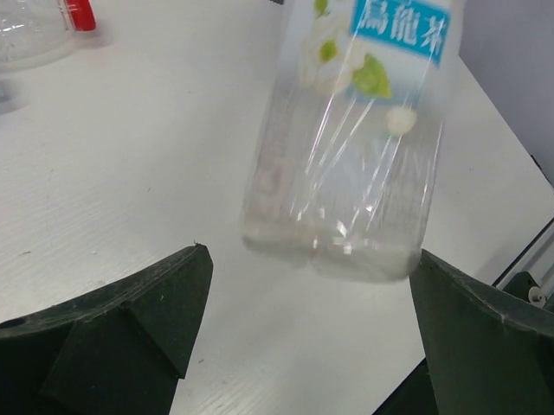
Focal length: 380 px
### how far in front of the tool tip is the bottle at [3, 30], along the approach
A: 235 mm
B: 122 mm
A

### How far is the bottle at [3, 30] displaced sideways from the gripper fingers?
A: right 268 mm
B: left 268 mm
B

